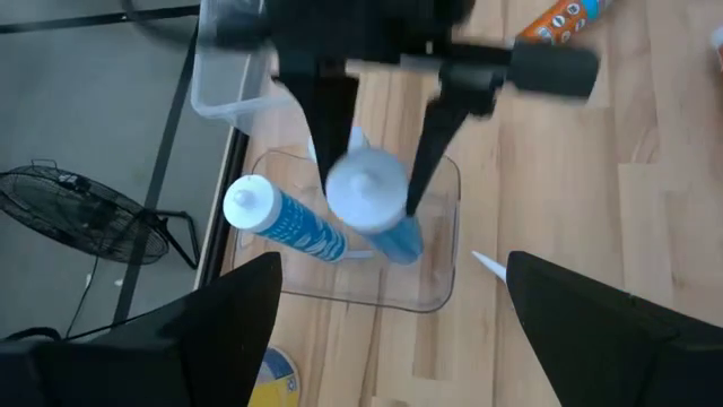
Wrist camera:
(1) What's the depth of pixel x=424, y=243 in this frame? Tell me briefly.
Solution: Pixel x=424, y=243 is at a depth of 48.1 cm.
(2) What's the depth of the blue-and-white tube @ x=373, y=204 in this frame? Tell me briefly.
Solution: The blue-and-white tube @ x=373, y=204 is at a depth of 20.3 cm.
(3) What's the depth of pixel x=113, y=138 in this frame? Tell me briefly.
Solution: Pixel x=113, y=138 is at a depth of 190.6 cm.
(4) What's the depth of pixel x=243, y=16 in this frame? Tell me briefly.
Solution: Pixel x=243, y=16 is at a depth of 17.8 cm.
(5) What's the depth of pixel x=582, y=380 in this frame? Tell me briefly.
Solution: Pixel x=582, y=380 is at a depth of 7.7 cm.
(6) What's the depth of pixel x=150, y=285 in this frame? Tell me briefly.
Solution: Pixel x=150, y=285 is at a depth of 158.3 cm.
